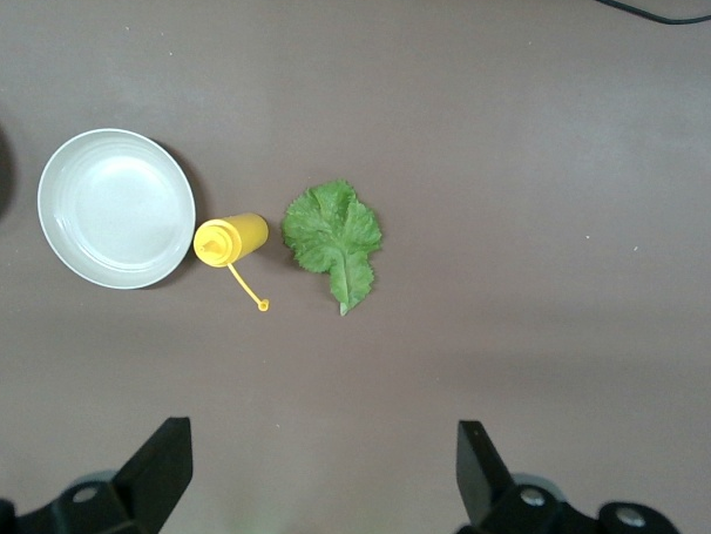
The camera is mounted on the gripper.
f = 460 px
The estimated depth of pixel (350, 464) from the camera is 643 millimetres.
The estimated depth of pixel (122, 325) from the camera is 615 millimetres.
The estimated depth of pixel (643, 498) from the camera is 641 millimetres.
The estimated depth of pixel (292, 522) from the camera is 663 millimetres.
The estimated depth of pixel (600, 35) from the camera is 533 millimetres.
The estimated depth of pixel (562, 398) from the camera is 617 millimetres.
